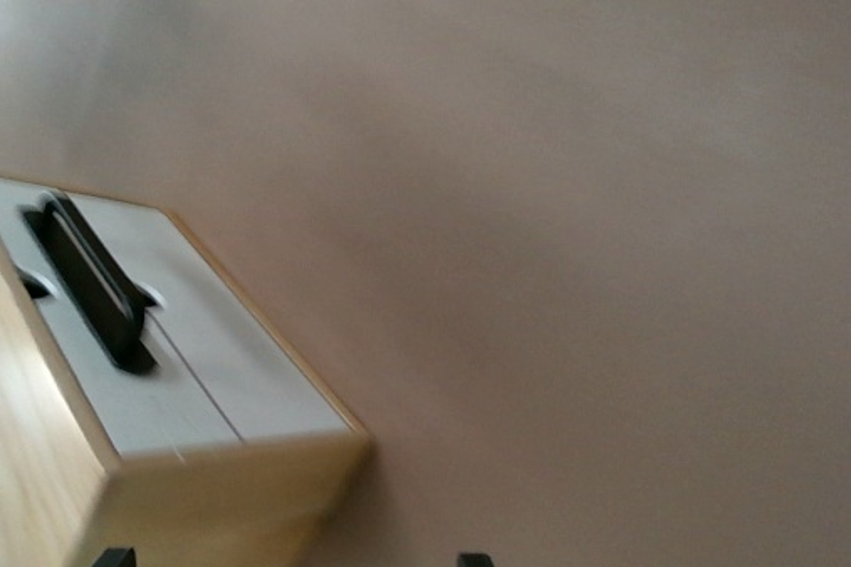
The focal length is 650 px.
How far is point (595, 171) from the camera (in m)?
0.352
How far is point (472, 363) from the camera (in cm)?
40.2
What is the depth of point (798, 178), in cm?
28.9
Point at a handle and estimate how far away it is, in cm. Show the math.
Location: (109, 301)
Edge pixels: (72, 298), (120, 266)
Size in pixels = sqrt((120 - 72)^2 + (298 - 266)^2) = 58 px
Real size ≈ 3.9 cm
Distance = focal length * real size / size in pixels = 650 * 3.9 / 58 = 43.7 cm
